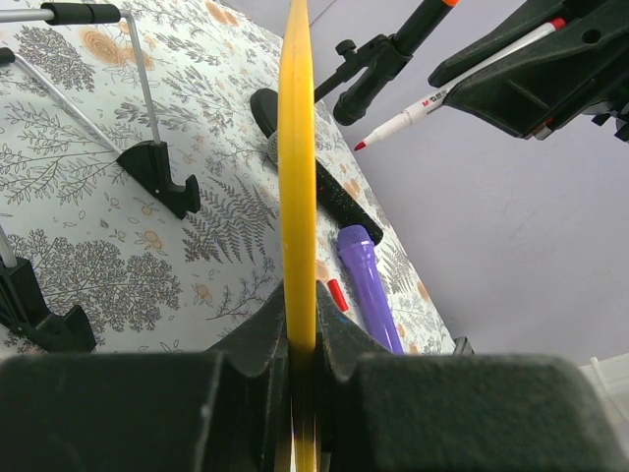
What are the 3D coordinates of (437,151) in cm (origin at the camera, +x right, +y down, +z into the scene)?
(25.6, -17.1, 75.1)

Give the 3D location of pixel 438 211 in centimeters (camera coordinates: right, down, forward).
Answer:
(26.3, -5.5, 76.7)

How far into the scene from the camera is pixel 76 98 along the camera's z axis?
0.309 metres

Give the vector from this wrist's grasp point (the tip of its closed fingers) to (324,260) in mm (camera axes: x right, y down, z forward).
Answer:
(25, 8, 350)

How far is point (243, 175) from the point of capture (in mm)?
445

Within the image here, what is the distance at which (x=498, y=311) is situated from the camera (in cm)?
74.1

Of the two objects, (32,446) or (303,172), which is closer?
(32,446)

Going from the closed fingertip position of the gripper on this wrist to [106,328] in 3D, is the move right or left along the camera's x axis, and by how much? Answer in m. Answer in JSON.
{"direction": "left", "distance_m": 0.126}

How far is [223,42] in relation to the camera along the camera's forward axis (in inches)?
22.30

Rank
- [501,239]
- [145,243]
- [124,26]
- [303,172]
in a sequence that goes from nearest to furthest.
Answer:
[303,172] < [145,243] < [124,26] < [501,239]

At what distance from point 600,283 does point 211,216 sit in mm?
667

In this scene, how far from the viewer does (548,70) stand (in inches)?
8.66

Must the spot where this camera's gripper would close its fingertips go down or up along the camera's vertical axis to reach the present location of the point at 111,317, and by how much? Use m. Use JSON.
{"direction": "down", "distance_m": 0.033}

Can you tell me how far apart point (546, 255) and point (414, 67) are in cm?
43.1

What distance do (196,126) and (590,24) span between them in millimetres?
346

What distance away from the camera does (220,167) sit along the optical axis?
41.8 cm

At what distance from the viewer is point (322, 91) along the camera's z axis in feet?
1.753

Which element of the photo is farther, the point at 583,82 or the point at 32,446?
the point at 583,82

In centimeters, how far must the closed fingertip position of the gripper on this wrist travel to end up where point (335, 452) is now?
8.7

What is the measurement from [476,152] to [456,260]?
20.9 centimetres

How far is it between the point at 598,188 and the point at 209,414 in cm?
78.2

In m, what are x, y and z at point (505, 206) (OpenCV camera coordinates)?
(0.367, -0.060, 0.707)

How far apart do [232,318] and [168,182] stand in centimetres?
12.6

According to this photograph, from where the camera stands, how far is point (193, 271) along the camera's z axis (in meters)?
0.322

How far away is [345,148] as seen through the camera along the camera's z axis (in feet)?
2.519

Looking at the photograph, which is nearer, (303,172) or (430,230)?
(303,172)

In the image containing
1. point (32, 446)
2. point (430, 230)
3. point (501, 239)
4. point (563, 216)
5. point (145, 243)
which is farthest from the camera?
point (430, 230)
